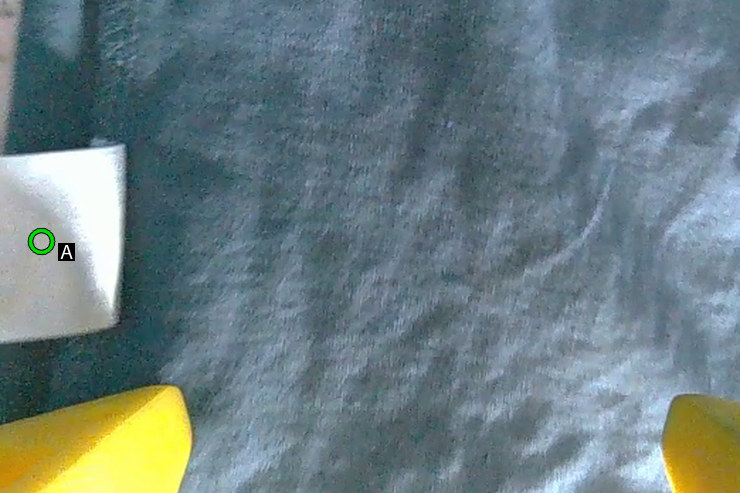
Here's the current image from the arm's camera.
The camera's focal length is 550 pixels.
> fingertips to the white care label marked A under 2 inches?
No
